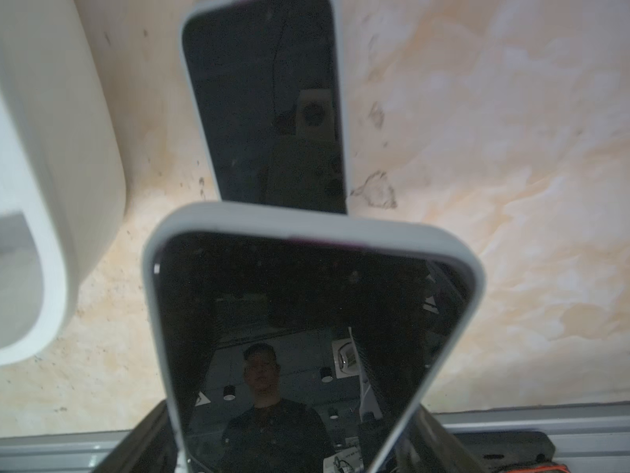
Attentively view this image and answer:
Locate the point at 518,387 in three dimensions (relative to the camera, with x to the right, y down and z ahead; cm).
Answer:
(15.6, 11.0, 21.9)

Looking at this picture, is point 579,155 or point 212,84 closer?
point 212,84

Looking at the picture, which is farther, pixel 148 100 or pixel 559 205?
pixel 559 205

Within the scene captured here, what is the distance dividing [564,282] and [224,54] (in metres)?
0.232

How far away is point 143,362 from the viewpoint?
0.211 metres

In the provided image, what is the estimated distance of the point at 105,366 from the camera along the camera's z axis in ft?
0.702

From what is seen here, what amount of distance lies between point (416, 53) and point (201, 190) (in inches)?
5.05

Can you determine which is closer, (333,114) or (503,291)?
(333,114)

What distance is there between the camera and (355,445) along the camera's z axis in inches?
3.28

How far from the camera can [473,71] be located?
0.135 meters

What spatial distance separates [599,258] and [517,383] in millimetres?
103

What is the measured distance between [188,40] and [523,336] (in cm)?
26.4

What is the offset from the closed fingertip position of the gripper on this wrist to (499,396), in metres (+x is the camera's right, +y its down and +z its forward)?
(0.155, 0.065, 0.131)

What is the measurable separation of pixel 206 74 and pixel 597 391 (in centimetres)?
33.6

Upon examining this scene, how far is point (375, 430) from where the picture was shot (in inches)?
3.16

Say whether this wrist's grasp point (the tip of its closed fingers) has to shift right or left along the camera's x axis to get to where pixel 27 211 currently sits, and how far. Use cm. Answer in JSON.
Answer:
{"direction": "left", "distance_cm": 8.2}

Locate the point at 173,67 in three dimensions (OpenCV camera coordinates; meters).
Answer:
(-0.072, -0.079, 0.129)

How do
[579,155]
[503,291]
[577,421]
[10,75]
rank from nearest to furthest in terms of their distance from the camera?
[10,75] < [579,155] < [503,291] < [577,421]

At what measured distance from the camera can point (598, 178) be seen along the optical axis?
0.515 feet

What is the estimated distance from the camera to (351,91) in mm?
135

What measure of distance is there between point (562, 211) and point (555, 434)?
170 millimetres

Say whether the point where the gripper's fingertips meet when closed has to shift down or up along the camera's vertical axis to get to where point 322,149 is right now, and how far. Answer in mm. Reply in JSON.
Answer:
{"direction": "up", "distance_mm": 96}

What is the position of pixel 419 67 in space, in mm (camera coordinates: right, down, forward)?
(48, -74, 134)

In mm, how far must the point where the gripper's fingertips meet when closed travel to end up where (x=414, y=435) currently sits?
40

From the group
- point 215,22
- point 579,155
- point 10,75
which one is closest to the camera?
point 10,75

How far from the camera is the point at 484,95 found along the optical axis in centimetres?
13.9

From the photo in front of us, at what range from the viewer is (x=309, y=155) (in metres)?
0.141
